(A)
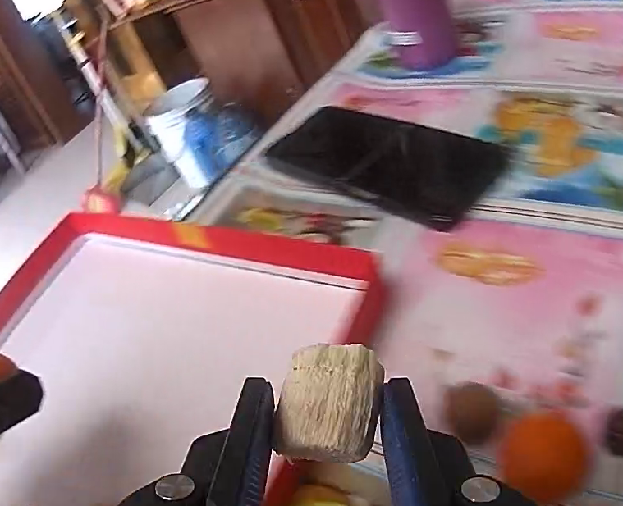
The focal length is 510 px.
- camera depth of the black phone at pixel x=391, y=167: 30.5 cm
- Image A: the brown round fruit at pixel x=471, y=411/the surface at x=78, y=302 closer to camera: the brown round fruit at pixel x=471, y=411
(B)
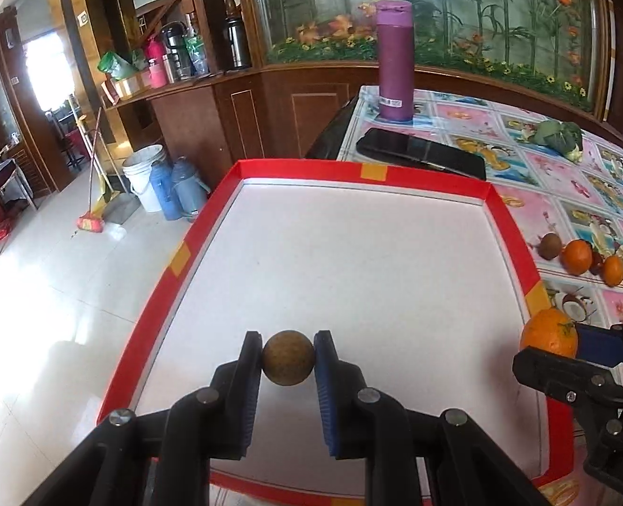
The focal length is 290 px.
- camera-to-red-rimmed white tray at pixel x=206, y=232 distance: 22.1 cm
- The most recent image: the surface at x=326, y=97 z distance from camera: 121.4 cm
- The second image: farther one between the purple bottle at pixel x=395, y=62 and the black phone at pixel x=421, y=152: the purple bottle
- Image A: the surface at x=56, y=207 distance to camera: 251.8 cm
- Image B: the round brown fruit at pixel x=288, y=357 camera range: 10.7 cm
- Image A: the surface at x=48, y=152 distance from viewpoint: 337.1 cm
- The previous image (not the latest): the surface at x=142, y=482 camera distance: 20.4 cm
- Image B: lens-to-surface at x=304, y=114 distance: 131.1 cm
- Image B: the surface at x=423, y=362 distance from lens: 15.3 cm
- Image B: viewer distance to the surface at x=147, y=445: 5.7 cm
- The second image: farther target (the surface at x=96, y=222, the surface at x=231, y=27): the surface at x=96, y=222
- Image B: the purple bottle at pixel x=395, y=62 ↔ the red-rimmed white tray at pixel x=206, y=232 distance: 39.9 cm
